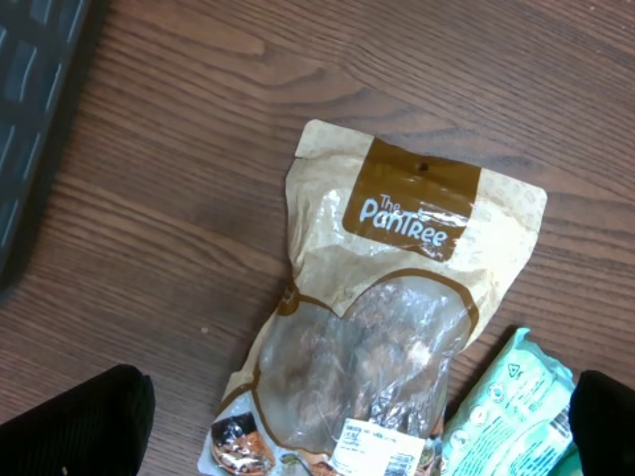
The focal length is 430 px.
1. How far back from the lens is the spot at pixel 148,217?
278 mm, roughly.
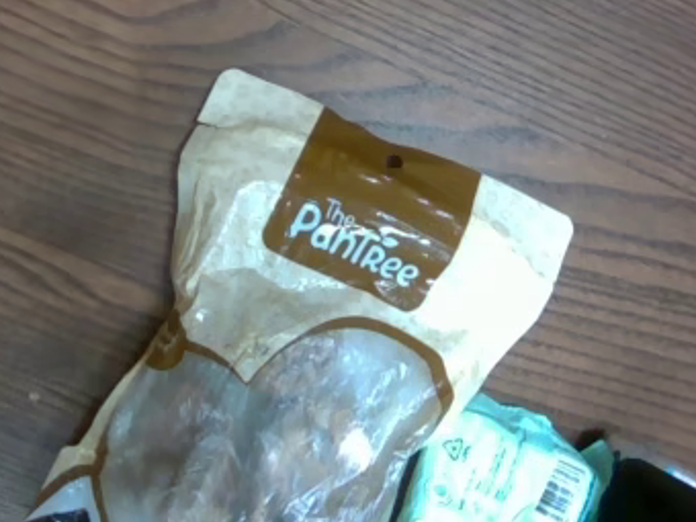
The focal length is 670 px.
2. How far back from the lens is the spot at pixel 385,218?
254 mm, roughly.
